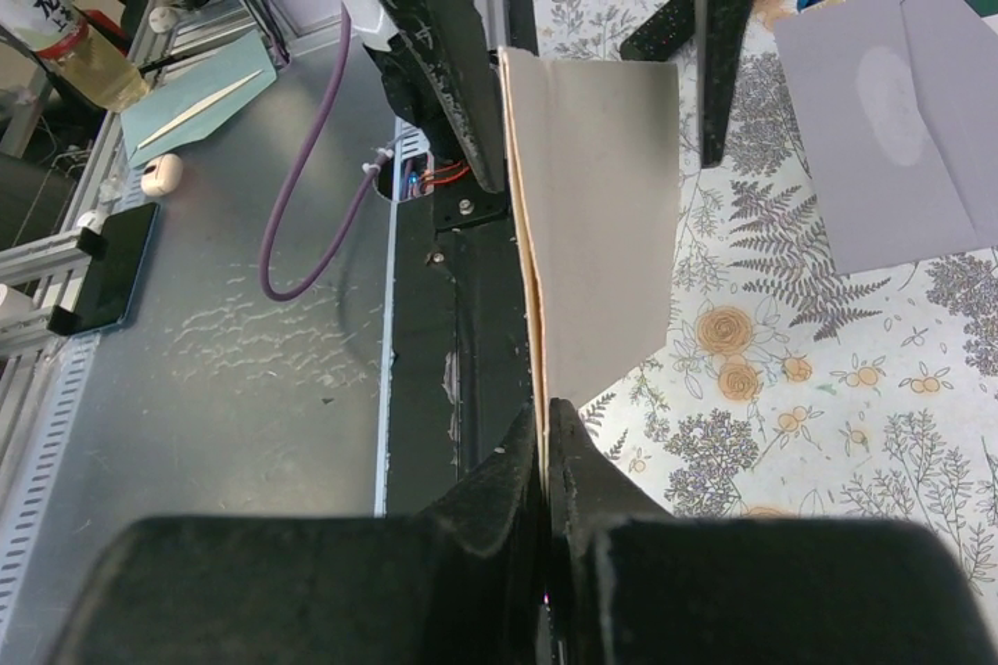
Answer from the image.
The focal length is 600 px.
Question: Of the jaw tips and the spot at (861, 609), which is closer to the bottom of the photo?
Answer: The spot at (861, 609).

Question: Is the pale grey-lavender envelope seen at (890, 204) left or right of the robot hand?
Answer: right

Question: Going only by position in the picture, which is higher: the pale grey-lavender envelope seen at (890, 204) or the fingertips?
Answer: The pale grey-lavender envelope seen at (890, 204).

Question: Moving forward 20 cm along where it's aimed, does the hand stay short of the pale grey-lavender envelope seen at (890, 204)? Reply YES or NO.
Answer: YES.

